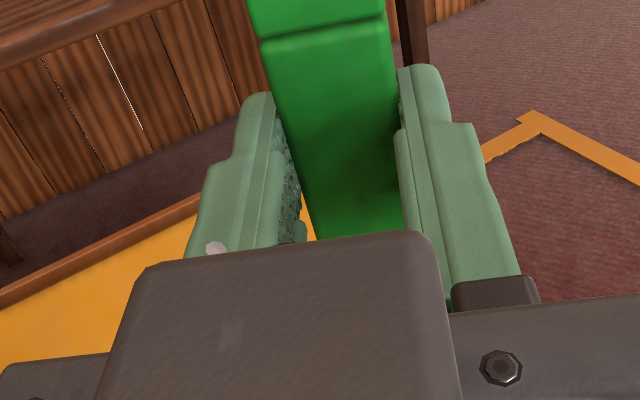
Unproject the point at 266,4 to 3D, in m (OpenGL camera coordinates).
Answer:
(-0.012, 0.042, -0.124)

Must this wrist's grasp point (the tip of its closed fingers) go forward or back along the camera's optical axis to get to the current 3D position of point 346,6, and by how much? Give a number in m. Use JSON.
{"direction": "back", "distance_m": 0.033}

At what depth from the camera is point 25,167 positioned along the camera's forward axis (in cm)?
186.1

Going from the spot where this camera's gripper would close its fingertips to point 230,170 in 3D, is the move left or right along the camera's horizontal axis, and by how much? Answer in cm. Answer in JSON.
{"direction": "left", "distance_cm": 2.7}

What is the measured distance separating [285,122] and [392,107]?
2.6 cm

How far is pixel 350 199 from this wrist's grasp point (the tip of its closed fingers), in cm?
2.1

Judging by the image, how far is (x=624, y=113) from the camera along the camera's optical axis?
164.2 centimetres

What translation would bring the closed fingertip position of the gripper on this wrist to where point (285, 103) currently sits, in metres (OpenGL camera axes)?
(-0.015, 0.002, 0.019)

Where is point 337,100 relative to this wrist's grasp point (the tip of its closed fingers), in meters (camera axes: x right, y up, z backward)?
(-0.003, 0.003, 0.020)

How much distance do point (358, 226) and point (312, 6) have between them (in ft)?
0.21

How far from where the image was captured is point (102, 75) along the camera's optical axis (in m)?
1.83

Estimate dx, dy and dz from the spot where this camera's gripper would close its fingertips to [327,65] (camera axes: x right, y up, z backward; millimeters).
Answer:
(-5, 9, 26)

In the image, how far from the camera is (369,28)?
12.5 centimetres

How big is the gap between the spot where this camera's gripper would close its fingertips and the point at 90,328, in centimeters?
34.8

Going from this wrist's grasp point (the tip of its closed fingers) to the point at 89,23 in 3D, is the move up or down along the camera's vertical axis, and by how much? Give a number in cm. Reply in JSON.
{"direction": "up", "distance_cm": 25.6}

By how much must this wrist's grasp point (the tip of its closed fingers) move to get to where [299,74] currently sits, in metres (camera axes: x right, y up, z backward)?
(-0.012, 0.008, 0.025)

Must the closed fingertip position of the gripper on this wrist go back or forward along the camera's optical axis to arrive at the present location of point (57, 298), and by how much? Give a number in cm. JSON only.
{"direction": "forward", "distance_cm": 30.7}

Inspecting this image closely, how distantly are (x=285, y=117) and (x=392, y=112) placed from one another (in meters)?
0.03

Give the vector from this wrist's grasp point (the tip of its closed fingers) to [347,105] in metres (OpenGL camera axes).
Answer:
(-0.001, 0.002, 0.019)

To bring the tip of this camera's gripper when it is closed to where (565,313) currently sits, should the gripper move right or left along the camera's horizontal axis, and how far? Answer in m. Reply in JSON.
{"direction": "right", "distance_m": 0.023}
